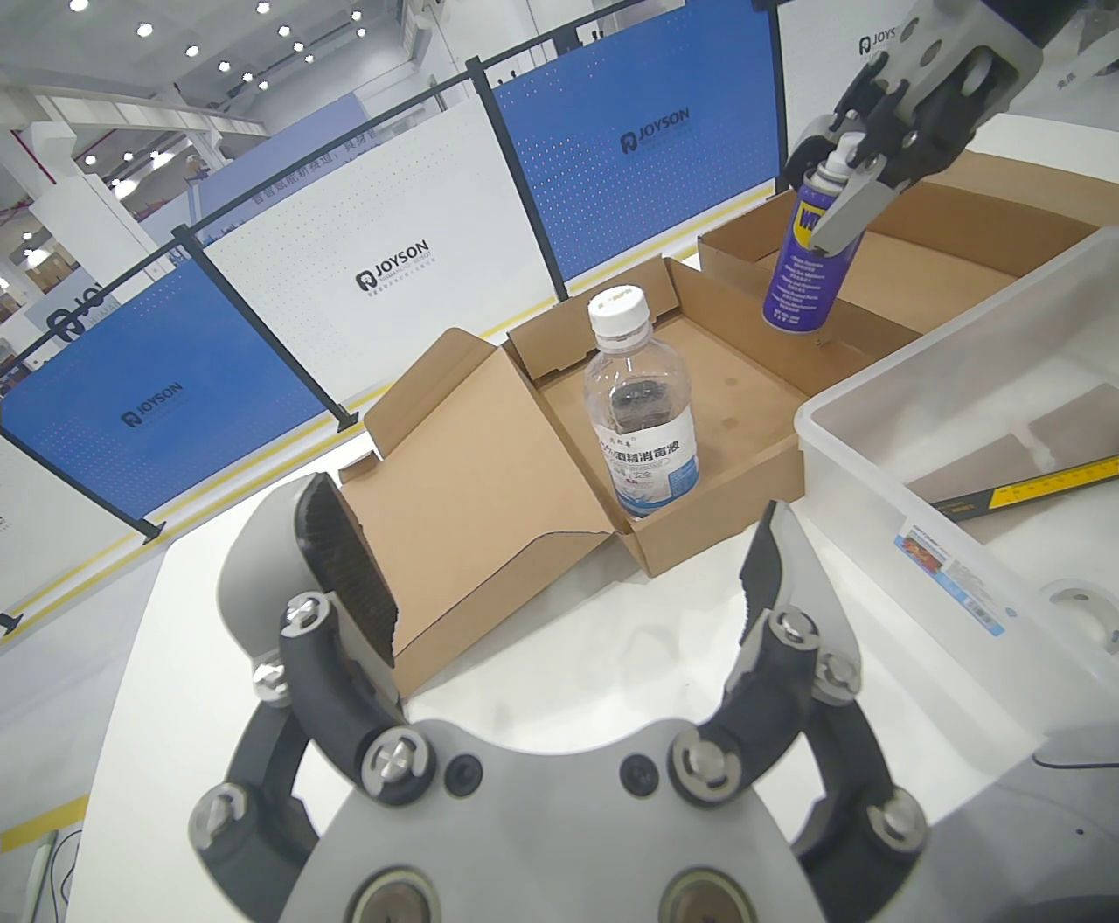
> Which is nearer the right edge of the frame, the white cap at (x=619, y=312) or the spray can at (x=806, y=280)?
the spray can
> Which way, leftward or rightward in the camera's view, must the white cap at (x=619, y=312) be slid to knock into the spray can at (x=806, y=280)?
rightward
